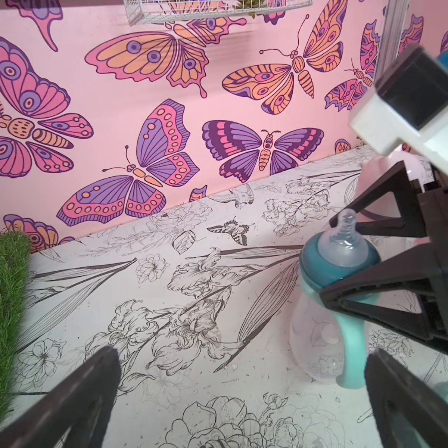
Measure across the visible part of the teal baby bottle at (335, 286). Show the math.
Actual span: about 16.7 cm
Endpoints: (324, 382), (345, 209)
Span in the image = sqrt((345 - 324)^2 + (382 - 209)^2) = 174 px
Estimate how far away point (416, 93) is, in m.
0.125
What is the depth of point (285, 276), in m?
0.393
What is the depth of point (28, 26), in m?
0.384
